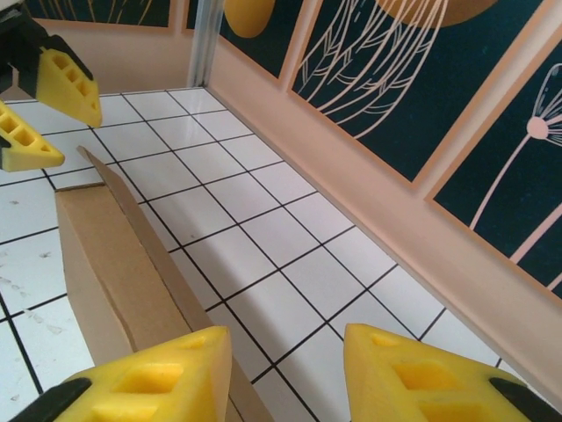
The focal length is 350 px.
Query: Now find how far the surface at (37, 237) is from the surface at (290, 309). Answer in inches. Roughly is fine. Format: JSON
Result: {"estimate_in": 13}
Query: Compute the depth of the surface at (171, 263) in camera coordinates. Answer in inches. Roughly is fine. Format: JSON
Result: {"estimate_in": 11}
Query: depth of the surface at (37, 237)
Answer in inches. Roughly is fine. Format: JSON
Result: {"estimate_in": 17}
